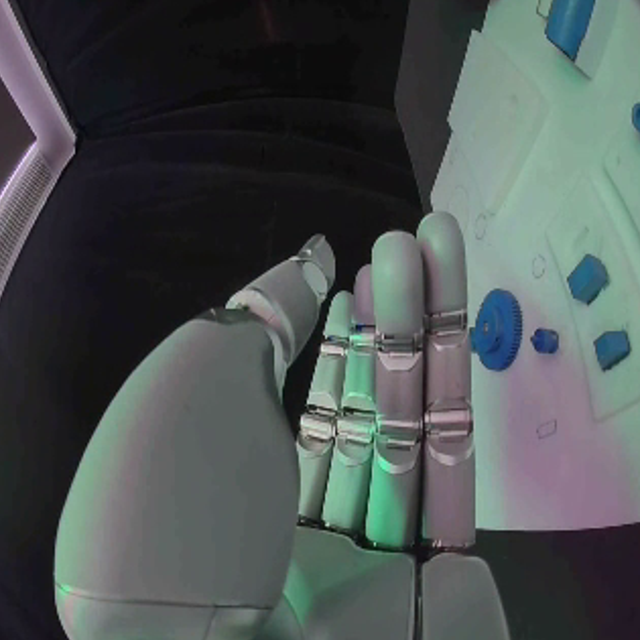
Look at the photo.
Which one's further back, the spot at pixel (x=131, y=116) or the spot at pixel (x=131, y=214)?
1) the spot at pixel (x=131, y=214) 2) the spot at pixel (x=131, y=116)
2) the spot at pixel (x=131, y=116)

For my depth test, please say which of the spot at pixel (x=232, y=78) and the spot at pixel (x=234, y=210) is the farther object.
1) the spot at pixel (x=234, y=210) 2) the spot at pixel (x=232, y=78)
2) the spot at pixel (x=232, y=78)

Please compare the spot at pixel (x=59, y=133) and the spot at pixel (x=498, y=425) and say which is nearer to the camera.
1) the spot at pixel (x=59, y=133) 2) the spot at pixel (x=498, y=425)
2) the spot at pixel (x=498, y=425)

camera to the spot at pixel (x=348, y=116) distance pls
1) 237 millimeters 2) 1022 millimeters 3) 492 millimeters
2) 1022 millimeters

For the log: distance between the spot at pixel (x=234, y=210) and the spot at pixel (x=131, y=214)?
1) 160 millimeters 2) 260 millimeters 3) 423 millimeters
3) 423 millimeters

